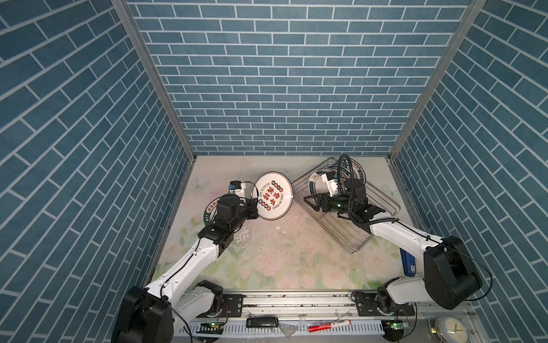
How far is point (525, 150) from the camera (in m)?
0.580
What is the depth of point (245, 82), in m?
0.934
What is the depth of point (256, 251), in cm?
88.2
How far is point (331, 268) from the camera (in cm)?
84.3
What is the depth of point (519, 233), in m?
0.596
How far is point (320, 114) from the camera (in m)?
1.053
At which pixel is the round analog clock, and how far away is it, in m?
(456, 330), 0.672 m
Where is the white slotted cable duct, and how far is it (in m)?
(229, 330), 0.709 m
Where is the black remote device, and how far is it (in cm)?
(257, 322), 75.1 cm
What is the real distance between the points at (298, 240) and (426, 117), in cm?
82.9
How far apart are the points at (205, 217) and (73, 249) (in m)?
0.443
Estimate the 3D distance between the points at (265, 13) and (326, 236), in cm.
89.0
